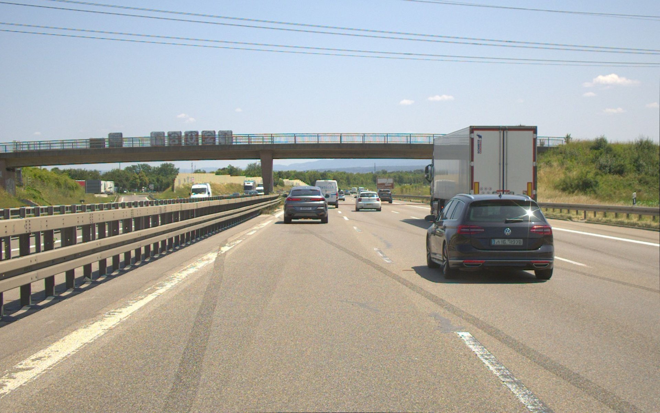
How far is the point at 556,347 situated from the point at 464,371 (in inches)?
76.0

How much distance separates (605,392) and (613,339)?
3317mm

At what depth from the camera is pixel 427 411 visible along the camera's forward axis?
8.05 metres

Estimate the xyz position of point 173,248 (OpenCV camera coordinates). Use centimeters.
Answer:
(-369, 109, 2810)

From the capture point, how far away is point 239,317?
13.7 m

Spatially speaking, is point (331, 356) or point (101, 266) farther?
point (101, 266)

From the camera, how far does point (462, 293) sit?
56.1 ft

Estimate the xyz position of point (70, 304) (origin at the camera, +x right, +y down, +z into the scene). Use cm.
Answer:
(-331, 130, 1513)

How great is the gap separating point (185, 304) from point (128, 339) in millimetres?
3582

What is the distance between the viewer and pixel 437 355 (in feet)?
35.2

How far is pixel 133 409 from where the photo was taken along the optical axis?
815cm

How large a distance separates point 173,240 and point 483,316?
1526cm

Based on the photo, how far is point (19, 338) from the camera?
11.8 metres

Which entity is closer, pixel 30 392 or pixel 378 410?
pixel 378 410

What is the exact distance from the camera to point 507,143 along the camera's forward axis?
4417cm

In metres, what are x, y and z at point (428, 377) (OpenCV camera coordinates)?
(0.81, 1.39, 9.46)

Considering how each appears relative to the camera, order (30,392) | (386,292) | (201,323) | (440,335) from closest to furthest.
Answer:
(30,392) < (440,335) < (201,323) < (386,292)

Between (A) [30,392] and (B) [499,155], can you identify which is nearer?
(A) [30,392]

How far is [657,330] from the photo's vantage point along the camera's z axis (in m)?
12.6

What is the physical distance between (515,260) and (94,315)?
6674 mm

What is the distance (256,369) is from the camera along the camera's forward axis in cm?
980

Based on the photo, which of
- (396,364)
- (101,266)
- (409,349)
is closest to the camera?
(396,364)

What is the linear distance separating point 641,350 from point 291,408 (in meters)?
4.29
